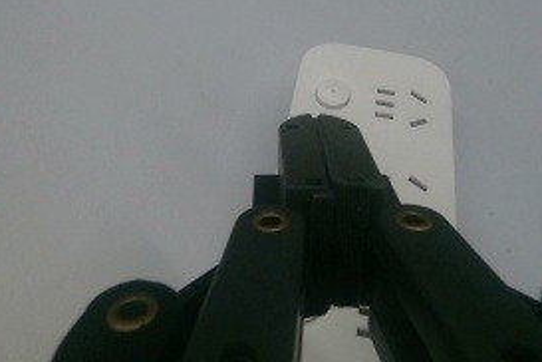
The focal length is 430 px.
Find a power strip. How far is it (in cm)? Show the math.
Position in the image: (378, 88)
Edge pixels: (311, 47), (451, 159)
Span in the image = √((451 − 311)² + (159 − 47)²) = 179 px
Real span ≈ 7.6 cm
Depth = focal length × real span / span in the image = 430 × 7.6 / 179 = 18.3 cm
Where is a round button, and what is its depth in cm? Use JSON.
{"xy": [334, 90], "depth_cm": 18.2}
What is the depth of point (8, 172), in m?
0.191
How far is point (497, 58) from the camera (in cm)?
24.2
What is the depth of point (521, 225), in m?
0.186
